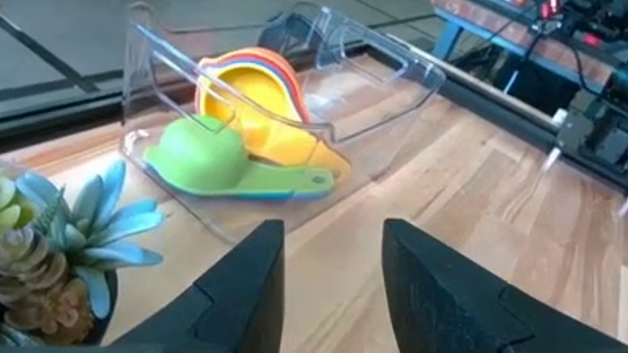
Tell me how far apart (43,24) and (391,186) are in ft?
8.403

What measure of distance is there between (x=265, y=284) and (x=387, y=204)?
389 millimetres

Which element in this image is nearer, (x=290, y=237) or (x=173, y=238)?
(x=173, y=238)

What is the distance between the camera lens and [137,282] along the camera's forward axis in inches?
11.44

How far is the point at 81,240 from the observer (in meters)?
0.176

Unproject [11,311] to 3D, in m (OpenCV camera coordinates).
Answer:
(-0.094, 0.042, 0.156)

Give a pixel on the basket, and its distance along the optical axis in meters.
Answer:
(398, 81), 0.754 meters

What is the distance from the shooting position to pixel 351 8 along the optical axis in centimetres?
456.5

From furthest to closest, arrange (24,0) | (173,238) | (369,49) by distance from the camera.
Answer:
(24,0)
(369,49)
(173,238)

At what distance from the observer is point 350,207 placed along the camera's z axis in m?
0.433

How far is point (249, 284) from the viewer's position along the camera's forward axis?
7.4 centimetres

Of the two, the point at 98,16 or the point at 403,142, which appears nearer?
the point at 403,142

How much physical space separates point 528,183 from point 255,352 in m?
0.594

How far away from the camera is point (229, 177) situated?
366 millimetres

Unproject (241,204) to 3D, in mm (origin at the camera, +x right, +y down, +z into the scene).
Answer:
(-55, 20, 383)

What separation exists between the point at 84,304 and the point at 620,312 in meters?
0.440

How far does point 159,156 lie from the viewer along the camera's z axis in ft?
1.176

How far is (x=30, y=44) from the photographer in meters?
2.252
